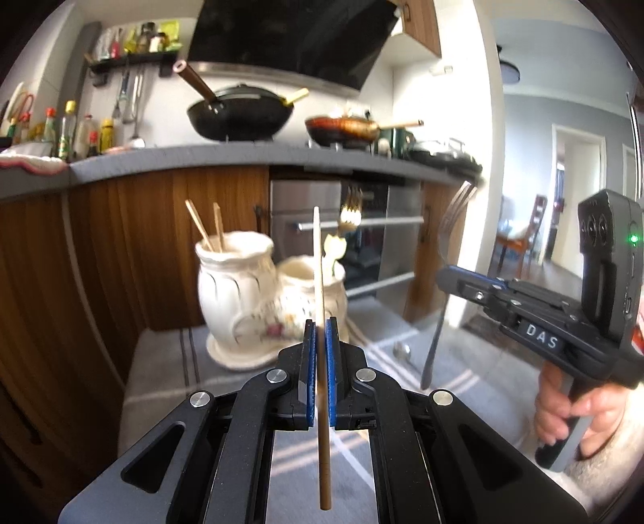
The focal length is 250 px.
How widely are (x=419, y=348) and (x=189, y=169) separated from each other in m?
0.525

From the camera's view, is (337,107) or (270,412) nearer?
(270,412)

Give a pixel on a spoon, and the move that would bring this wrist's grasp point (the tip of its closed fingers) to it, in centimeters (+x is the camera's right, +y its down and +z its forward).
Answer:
(402,350), offset (11.1, 8.2, 18.7)

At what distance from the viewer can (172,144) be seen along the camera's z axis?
31.08 inches

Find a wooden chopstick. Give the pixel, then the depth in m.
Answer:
(320, 274), 0.152 m

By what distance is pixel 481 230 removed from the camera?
1.044 metres

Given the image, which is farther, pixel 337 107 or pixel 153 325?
pixel 337 107

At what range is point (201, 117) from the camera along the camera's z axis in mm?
562

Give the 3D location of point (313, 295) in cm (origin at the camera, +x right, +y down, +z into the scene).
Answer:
(-0.9, 3.0, 26.0)

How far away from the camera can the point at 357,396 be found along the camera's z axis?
0.075 metres

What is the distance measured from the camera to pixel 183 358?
0.276 meters

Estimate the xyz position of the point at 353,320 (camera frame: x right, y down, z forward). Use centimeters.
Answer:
(5.0, 8.7, 39.4)

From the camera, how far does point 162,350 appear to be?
0.922 feet

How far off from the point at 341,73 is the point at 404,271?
1.004m

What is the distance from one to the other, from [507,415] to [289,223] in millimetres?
576

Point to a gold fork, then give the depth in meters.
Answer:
(351,208), 0.328 meters

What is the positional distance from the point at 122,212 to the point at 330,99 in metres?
1.153

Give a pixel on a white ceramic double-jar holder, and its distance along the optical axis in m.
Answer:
(233, 297), 0.230 m

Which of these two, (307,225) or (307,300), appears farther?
(307,225)

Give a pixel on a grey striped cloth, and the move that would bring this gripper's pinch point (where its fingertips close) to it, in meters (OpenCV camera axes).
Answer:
[160, 362], offset (-0.215, 0.094, 0.130)

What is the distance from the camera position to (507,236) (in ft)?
5.929

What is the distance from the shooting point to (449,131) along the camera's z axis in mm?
1041
